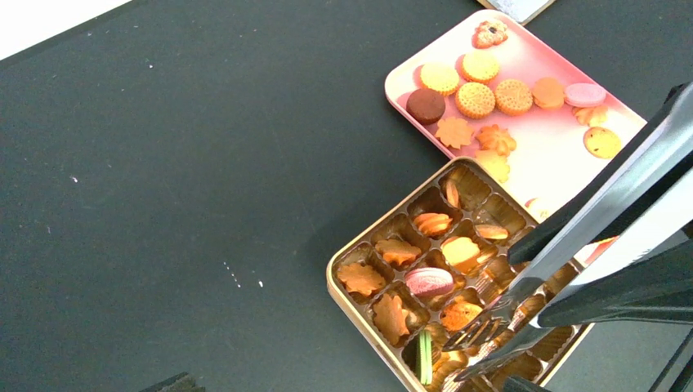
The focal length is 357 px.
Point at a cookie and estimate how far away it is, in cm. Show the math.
Position in the image: (476, 100)
Opposite edges: (455, 100), (495, 100)
Apparent span = 495 − 455 = 40 px
Physical span ≈ 4.9 cm
Depth = focal length × physical span ÷ apparent span = 357 × 4.9 ÷ 40 = 43.7 cm
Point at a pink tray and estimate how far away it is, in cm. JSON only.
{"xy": [549, 157], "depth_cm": 40.5}
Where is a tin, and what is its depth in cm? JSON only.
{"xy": [333, 274], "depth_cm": 29.7}
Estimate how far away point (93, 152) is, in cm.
38.0
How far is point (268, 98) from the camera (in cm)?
41.7
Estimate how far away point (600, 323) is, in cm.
34.2
